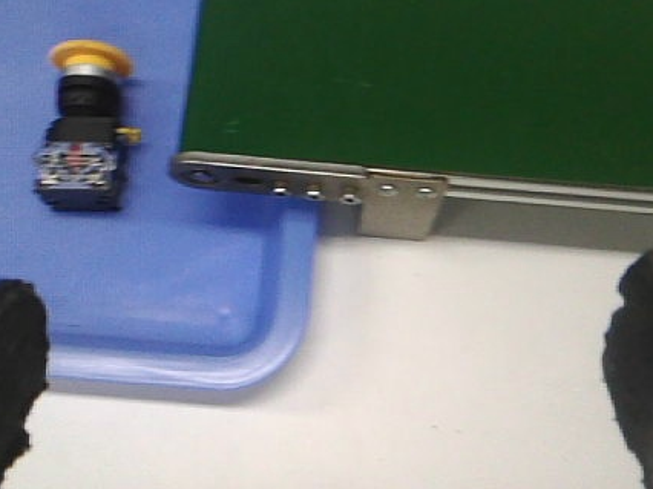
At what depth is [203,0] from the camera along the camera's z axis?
12.87 inches

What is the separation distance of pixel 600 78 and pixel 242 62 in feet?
0.51

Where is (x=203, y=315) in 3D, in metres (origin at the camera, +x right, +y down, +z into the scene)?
(-0.056, 0.032, 0.349)

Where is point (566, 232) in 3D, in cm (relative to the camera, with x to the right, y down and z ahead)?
(11.8, -0.6, 37.2)

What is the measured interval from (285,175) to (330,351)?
9.0 cm

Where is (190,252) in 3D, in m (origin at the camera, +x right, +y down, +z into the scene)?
(-0.064, 0.003, 0.358)

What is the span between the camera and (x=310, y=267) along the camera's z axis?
0.33 meters

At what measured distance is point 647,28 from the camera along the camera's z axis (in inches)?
12.85

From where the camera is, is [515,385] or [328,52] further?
[515,385]

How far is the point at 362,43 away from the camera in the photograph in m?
0.32

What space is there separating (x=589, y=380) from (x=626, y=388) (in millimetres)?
266

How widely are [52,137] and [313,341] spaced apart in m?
0.15

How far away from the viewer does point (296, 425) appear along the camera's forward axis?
1.102 feet

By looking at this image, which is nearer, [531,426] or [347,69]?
[347,69]

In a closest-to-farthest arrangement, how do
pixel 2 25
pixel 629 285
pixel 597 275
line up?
pixel 629 285
pixel 597 275
pixel 2 25

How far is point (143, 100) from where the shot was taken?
0.38 meters

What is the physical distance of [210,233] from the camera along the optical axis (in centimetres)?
36.1

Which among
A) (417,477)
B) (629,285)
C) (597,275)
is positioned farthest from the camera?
(597,275)

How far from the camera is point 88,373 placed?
311 millimetres

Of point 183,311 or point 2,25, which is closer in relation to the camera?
point 183,311

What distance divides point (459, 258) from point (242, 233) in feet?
0.34

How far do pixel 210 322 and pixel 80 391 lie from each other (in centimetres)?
6.1

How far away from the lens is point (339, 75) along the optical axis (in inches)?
12.39
